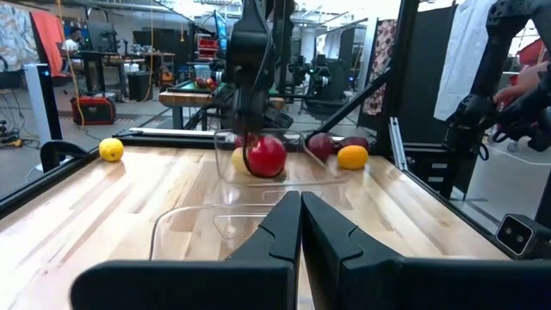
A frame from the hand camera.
Query: what is distance of the point at (257, 59) to the camera
Round it.
Result: About 46 centimetres
Query: what is distance of the point at (307, 52) to the camera
Round it.
Result: About 364 centimetres
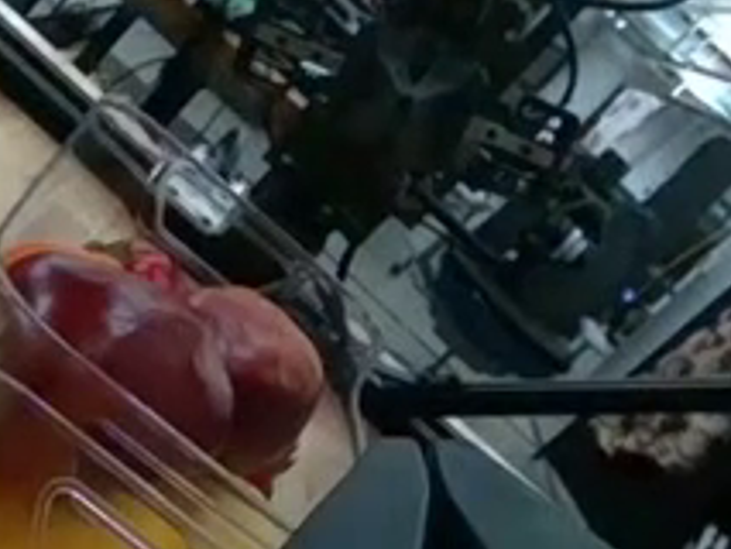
Query: what is distance of the point at (708, 255) to the camera
Round it.
Result: About 486 centimetres
Query: what is distance of the point at (729, 90) to the camera
Round it.
Result: About 500 centimetres
